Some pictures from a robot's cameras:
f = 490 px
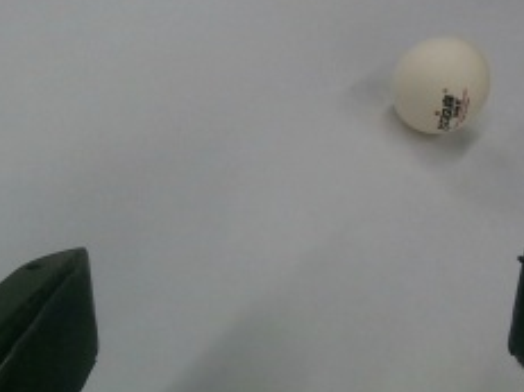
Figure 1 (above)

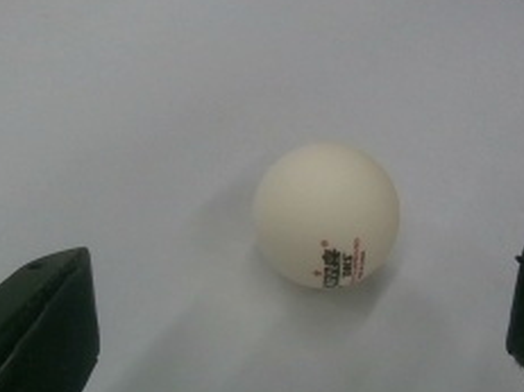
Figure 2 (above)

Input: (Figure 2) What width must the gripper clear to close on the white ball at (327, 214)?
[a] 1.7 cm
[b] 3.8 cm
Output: b
